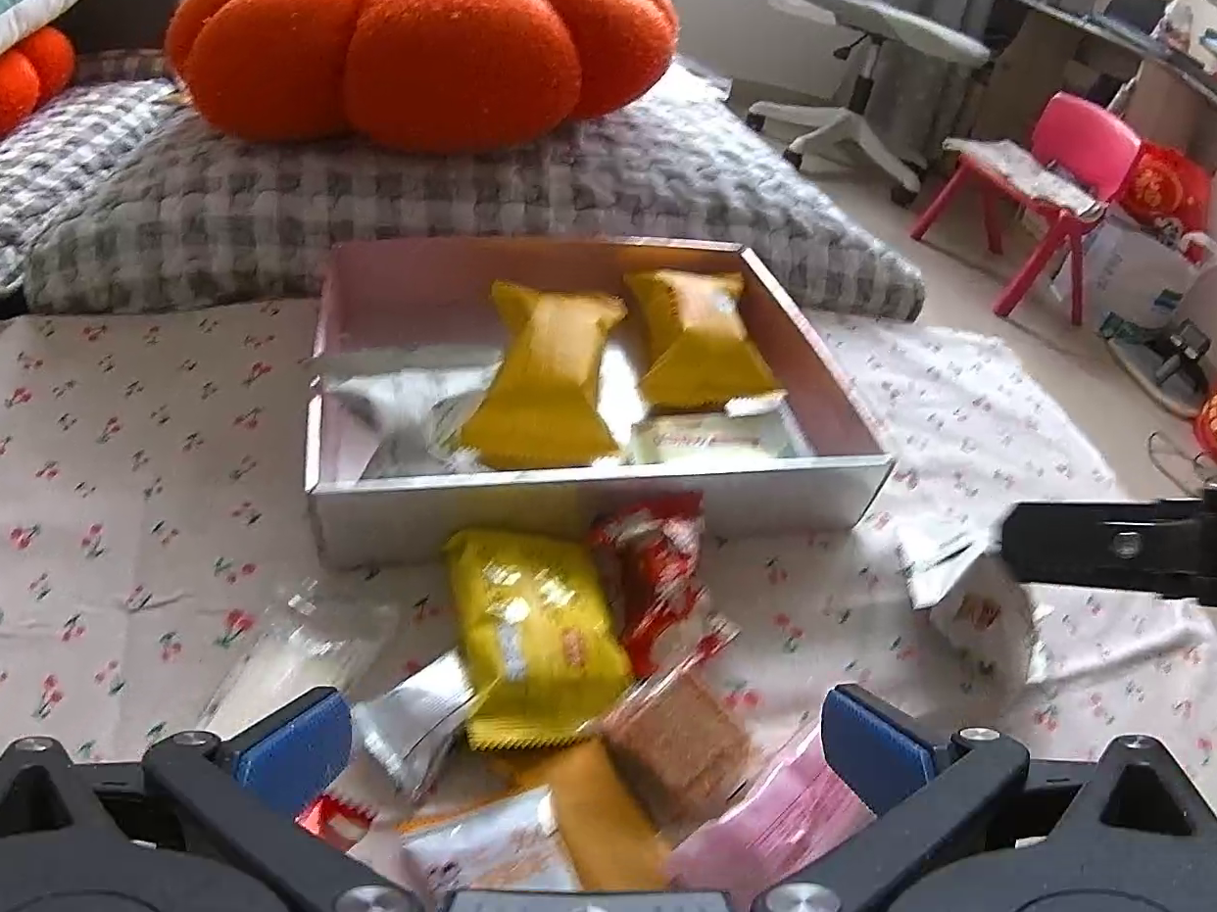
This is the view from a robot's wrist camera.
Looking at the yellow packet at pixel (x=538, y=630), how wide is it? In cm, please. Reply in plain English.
To fit around the yellow packet at pixel (x=538, y=630), the fingers should spread 5.6 cm.
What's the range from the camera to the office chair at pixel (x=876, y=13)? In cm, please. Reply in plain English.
From the lens, the office chair at pixel (x=876, y=13) is about 129.4 cm away.
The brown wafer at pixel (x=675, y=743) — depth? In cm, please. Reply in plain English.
In camera coordinates, the brown wafer at pixel (x=675, y=743) has a depth of 22.9 cm.
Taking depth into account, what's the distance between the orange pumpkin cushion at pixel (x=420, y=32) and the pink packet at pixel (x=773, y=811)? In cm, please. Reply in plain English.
Taking depth into account, the orange pumpkin cushion at pixel (x=420, y=32) and the pink packet at pixel (x=773, y=811) are 40.9 cm apart.
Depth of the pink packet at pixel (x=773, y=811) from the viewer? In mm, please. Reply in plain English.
The distance between the lens and the pink packet at pixel (x=773, y=811) is 213 mm.
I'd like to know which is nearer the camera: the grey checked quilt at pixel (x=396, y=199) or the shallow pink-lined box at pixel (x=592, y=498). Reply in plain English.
In the comparison between the grey checked quilt at pixel (x=396, y=199) and the shallow pink-lined box at pixel (x=592, y=498), the closer to the camera is the shallow pink-lined box.
